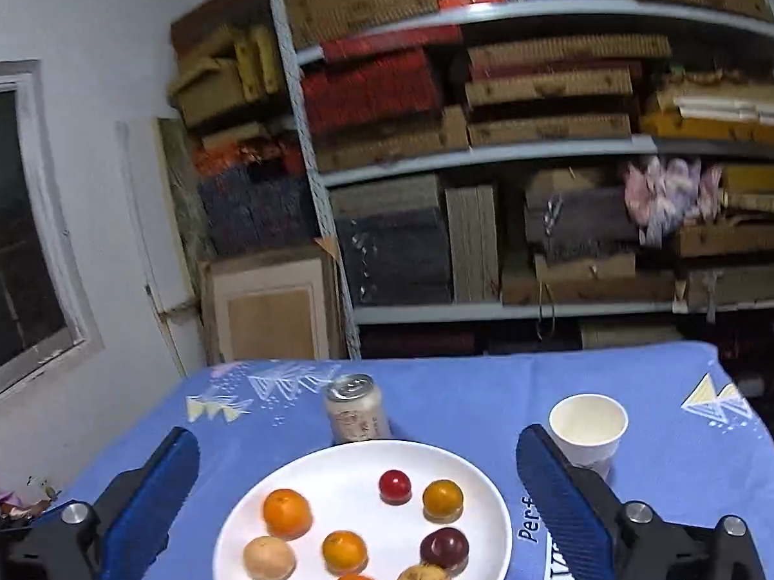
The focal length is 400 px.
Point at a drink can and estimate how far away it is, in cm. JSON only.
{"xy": [357, 411], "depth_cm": 41.4}
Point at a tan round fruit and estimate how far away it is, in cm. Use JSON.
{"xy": [268, 559], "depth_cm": 28.7}
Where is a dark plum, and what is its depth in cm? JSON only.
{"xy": [444, 547], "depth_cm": 26.4}
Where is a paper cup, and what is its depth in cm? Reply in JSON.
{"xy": [589, 427], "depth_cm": 30.5}
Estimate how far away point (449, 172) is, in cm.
126.5
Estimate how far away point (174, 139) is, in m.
1.487
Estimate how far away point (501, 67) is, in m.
1.024
